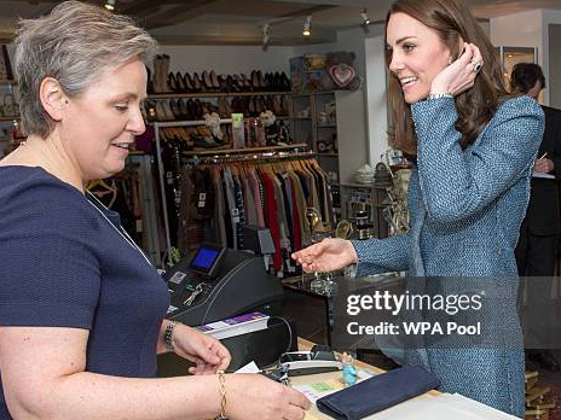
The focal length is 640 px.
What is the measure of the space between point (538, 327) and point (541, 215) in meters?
1.05

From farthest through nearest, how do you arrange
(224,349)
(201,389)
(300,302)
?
(300,302), (224,349), (201,389)

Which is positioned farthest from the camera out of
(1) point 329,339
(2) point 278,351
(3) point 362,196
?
(3) point 362,196

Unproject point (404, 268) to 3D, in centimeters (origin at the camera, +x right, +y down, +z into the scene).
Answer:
(34, 16, 177)

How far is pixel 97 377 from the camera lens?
0.86 meters

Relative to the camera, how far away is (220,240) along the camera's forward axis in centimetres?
617

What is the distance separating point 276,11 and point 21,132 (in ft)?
21.1

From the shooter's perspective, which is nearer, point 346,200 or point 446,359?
point 446,359

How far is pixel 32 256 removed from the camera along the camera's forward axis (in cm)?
84

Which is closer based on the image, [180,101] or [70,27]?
[70,27]

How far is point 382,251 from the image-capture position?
1.73 meters

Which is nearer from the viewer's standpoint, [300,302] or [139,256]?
[139,256]

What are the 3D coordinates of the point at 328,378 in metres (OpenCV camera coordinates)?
(0.12, 0.44, 1.64)

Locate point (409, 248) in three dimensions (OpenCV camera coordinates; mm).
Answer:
(334, 99, 1660)

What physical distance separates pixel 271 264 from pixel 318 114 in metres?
3.01

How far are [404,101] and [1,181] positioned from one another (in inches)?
42.2

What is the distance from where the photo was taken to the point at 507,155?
1.35 metres

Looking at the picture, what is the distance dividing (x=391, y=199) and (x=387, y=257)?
229 centimetres

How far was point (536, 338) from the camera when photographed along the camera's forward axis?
4547 millimetres

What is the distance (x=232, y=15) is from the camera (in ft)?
23.9

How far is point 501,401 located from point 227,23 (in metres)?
7.21

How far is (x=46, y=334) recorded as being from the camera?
2.71 feet

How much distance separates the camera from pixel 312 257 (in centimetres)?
167
